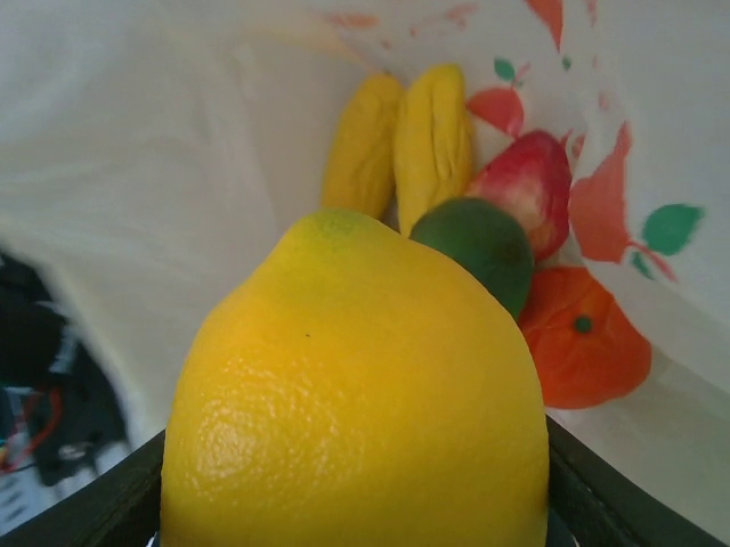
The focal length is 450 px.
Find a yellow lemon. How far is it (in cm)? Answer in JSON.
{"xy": [355, 399], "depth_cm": 6.6}
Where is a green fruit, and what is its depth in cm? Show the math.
Location: (479, 256)
Edges: (435, 207), (531, 281)
Size in the image = √((531 - 435)² + (281 - 207)²) = 121 px
Actual size ≈ 5.5 cm
Depth = focal length · actual size / size in the image = 450 · 5.5 / 121 = 20.5 cm
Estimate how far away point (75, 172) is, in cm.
41.1
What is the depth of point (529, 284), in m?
0.20
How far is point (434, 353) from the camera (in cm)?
7.2
